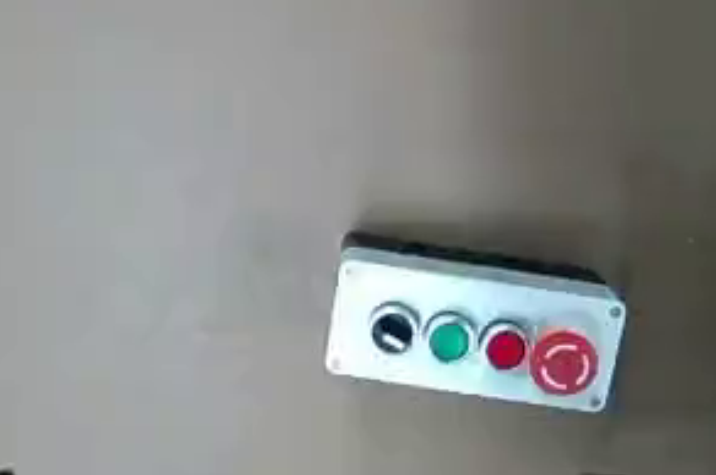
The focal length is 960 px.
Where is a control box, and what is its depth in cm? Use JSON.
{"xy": [479, 329], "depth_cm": 55.6}
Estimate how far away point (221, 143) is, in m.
0.61
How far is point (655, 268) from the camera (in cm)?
62.2
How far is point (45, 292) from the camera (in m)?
0.63
